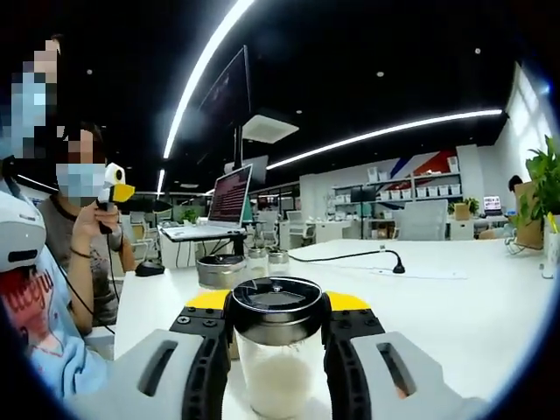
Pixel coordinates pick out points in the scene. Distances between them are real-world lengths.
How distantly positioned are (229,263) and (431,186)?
16.960 feet

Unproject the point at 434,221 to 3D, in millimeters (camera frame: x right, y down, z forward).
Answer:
(1191, 96, 1030)

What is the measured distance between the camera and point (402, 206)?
13.887 ft

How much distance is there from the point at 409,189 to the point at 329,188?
2.486 meters

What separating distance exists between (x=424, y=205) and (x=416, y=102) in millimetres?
2434

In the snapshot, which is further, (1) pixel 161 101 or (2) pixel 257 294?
(1) pixel 161 101

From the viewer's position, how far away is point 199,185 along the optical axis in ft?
16.358

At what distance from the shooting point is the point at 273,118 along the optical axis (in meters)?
2.794

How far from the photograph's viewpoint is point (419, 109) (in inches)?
90.63

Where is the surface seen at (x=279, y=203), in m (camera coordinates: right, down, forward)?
(0.032, -0.182, 5.701)

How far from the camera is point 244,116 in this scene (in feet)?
1.810

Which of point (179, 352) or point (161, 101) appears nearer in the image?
point (179, 352)

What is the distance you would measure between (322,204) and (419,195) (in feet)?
9.641

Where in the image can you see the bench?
[472,306]

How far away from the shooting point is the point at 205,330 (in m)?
0.061

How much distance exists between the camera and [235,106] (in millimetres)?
575

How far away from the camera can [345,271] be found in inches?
18.88

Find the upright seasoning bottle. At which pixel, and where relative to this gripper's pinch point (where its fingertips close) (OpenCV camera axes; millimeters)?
(276,346), offset (-13, 20, -47)

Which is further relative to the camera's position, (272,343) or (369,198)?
(369,198)
